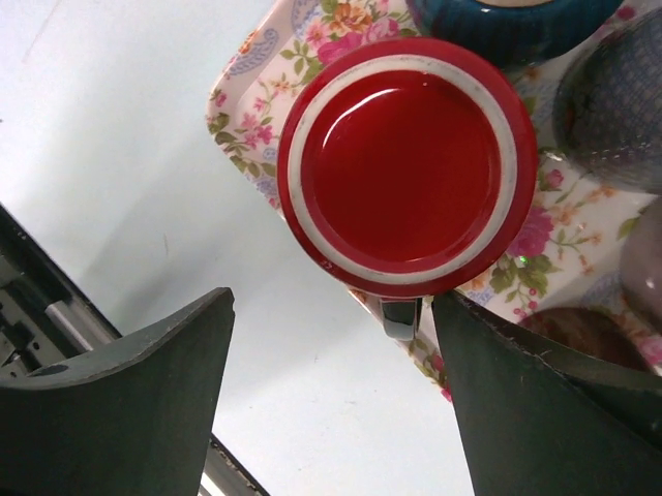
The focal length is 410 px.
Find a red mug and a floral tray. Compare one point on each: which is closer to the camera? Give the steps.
Red mug: pixel (408, 152), depth ≈ 12.3 cm
Floral tray: pixel (562, 260), depth ≈ 19.6 cm
Depths: 12.3 < 19.6
Answer: red mug
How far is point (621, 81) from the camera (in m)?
0.129
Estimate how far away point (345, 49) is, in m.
0.201
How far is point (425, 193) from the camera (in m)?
0.125
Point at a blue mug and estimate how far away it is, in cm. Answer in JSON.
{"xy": [513, 33], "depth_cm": 13.3}
